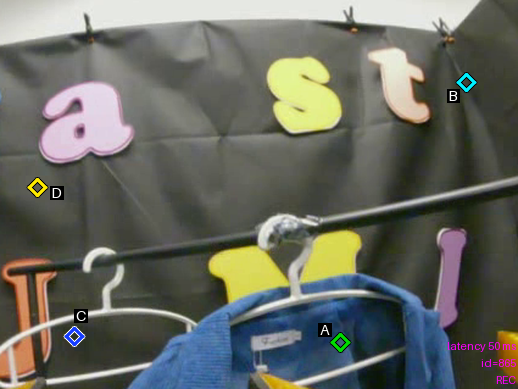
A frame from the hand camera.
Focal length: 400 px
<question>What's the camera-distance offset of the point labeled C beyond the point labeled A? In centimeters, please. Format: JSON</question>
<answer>{"estimate_cm": 27.8}</answer>
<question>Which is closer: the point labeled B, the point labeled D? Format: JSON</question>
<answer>{"estimate": "point labeled D"}</answer>
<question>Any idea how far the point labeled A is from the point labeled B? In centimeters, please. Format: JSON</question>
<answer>{"estimate_cm": 102.0}</answer>
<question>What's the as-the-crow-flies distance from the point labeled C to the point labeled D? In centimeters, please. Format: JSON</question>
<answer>{"estimate_cm": 35.4}</answer>
